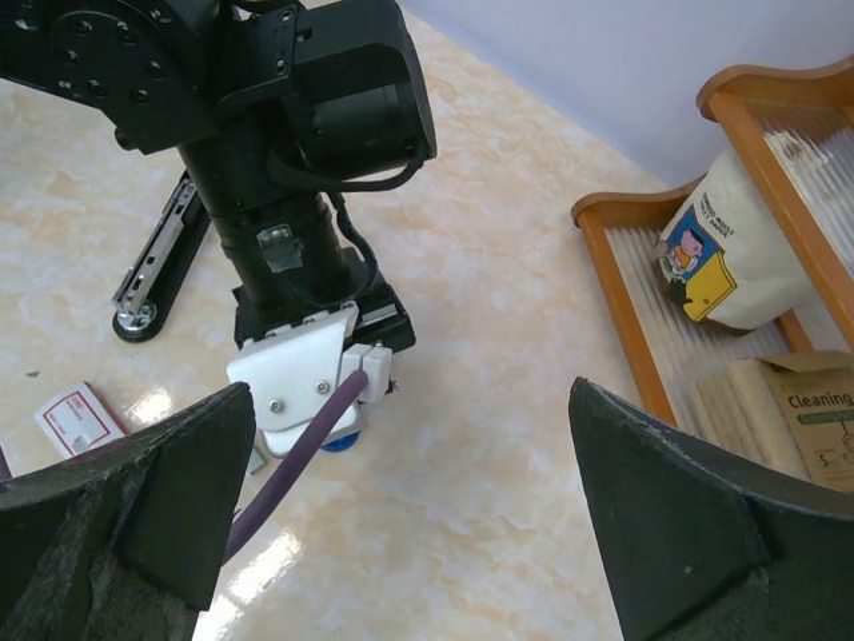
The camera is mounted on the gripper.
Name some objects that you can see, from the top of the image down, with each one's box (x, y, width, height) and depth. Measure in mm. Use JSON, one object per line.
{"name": "wooden rack", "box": [572, 56, 282, 377], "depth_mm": 400}
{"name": "cream fabric bag", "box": [655, 148, 158, 185], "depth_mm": 397}
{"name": "black metal bar", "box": [112, 194, 97, 149], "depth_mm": 418}
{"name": "cardboard box", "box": [761, 351, 93, 142], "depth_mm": 367}
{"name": "white and red box", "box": [35, 382, 90, 77], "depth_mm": 357}

